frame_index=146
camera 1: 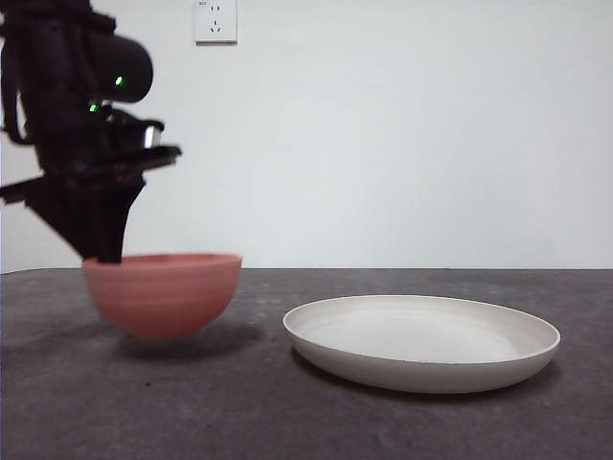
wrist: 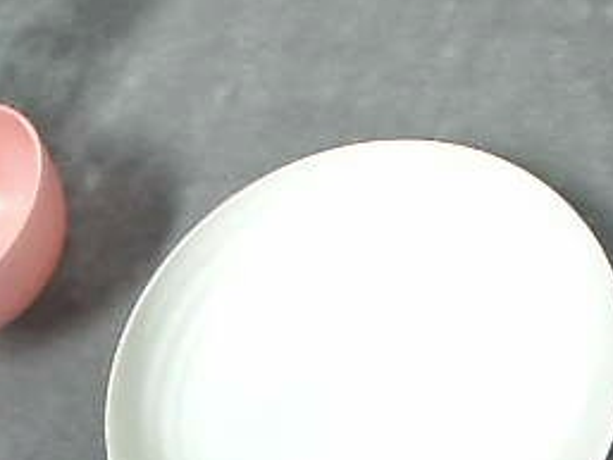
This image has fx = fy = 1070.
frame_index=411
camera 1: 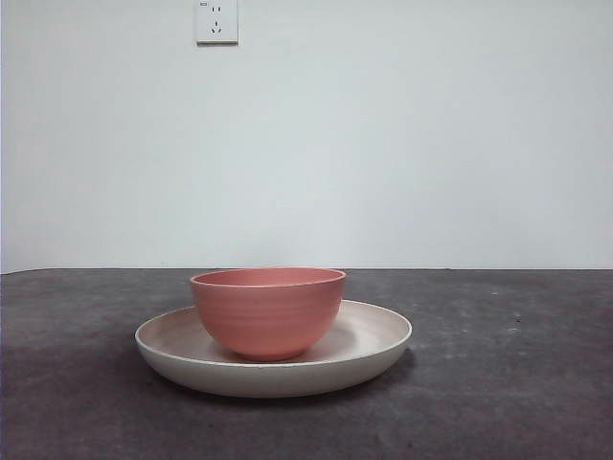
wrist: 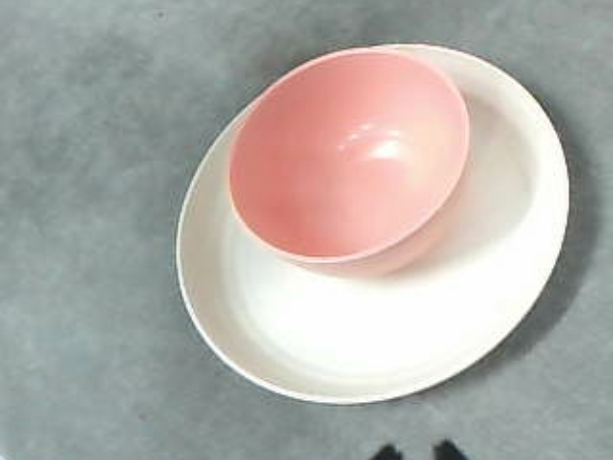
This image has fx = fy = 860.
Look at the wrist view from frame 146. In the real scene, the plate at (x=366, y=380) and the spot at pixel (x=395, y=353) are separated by 0.6 inches, point to point.
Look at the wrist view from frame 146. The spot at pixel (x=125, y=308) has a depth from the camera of 19.1 inches.
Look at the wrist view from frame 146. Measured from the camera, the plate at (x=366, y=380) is 16.4 inches away.
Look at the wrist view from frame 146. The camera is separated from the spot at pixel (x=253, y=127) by 20.5 inches.
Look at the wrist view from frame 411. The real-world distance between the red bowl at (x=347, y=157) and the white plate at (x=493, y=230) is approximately 3.5 inches.
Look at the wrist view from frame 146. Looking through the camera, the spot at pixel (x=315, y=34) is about 21.3 inches away.
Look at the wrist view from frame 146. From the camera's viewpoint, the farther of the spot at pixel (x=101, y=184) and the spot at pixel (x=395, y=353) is the spot at pixel (x=101, y=184).
